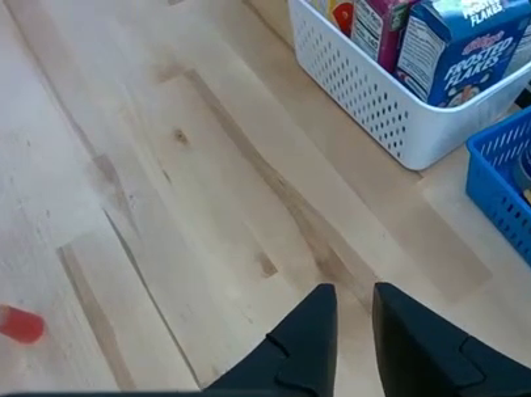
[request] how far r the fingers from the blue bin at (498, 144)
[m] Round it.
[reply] My estimate: 0.26 m.
